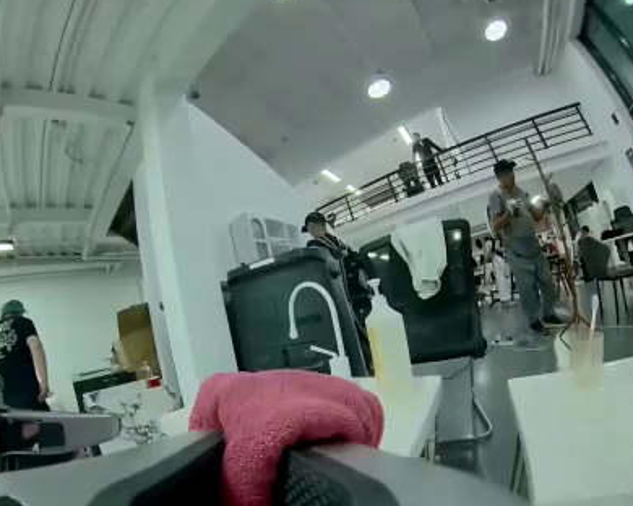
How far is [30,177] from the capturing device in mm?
1412

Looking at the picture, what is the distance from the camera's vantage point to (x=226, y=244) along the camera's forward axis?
250.0cm

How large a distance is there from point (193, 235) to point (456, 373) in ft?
5.927

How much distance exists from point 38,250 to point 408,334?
15.298ft

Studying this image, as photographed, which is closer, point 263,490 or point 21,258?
point 263,490

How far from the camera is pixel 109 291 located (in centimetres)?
296.0

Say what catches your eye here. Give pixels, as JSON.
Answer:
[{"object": "cloth", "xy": [283, 414]}]

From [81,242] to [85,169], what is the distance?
163.2 centimetres

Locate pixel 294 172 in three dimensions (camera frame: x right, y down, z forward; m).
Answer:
(-0.503, -2.066, 6.385)

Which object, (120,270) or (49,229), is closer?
(49,229)

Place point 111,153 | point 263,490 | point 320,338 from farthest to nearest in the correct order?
point 111,153 > point 320,338 > point 263,490

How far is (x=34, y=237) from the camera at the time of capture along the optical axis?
2.025m

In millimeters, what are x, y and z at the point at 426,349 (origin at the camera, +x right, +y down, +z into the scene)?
(545, 436, 1133)

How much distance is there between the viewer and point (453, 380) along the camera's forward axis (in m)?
1.436

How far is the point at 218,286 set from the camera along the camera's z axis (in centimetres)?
119.0

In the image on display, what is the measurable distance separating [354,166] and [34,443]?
7.077 m

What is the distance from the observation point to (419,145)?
6.073 metres

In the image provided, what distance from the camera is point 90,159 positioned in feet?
5.743
